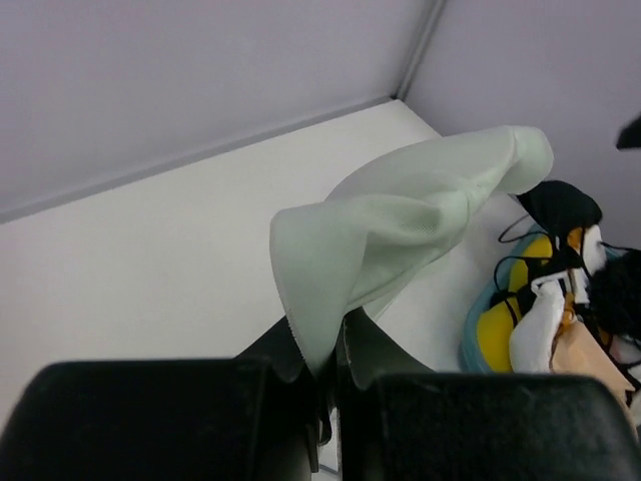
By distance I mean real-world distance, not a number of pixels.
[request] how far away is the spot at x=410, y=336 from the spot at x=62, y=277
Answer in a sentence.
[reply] The Euclidean distance from the spot at x=62, y=277 to the spot at x=410, y=336 measures 473 millimeters.
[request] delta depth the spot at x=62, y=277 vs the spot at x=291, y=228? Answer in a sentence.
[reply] The front-to-back separation from the spot at x=291, y=228 back to the spot at x=62, y=277 is 400 millimeters.
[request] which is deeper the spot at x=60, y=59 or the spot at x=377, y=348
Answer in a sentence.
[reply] Between the spot at x=60, y=59 and the spot at x=377, y=348, the greater distance from the camera belongs to the spot at x=60, y=59.
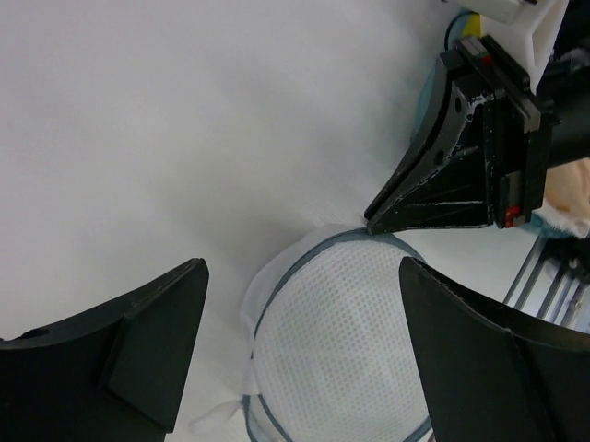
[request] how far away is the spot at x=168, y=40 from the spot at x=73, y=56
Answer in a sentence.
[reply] The Euclidean distance from the spot at x=73, y=56 to the spot at x=168, y=40 measures 107 millimeters.
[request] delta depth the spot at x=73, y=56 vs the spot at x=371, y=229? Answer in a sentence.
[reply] The front-to-back separation from the spot at x=371, y=229 back to the spot at x=73, y=56 is 150 millimeters.
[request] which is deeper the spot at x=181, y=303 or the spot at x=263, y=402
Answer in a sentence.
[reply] Between the spot at x=181, y=303 and the spot at x=263, y=402, the greater distance from the camera belongs to the spot at x=263, y=402.
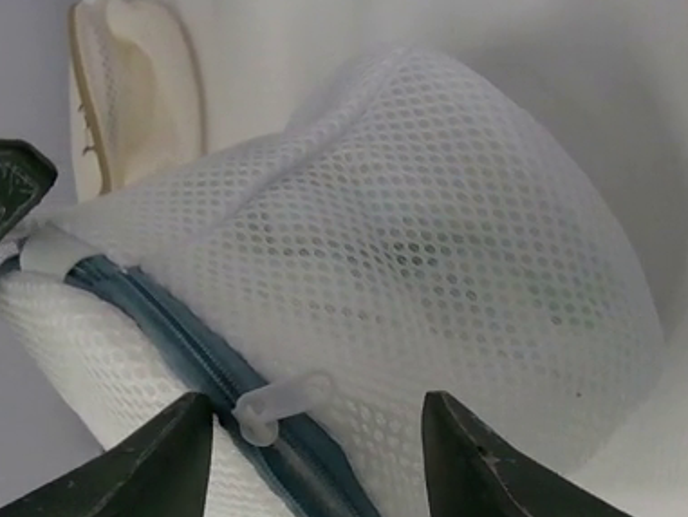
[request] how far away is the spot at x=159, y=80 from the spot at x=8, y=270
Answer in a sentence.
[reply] The Euclidean distance from the spot at x=8, y=270 to the spot at x=159, y=80 measures 327 millimeters.
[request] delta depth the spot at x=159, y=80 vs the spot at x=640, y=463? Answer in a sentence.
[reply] The front-to-back separation from the spot at x=640, y=463 back to the spot at x=159, y=80 is 254 millimeters.
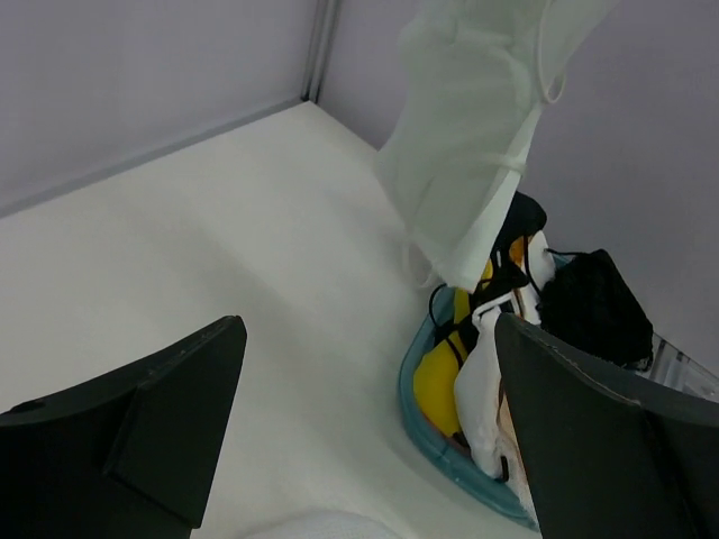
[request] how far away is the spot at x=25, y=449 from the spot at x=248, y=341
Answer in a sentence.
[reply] The Euclidean distance from the spot at x=248, y=341 to the spot at x=25, y=449 measures 462 millimeters.
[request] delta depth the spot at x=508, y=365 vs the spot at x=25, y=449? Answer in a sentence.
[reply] The front-to-back separation from the spot at x=25, y=449 back to the spot at x=508, y=365 is 79 millimeters.
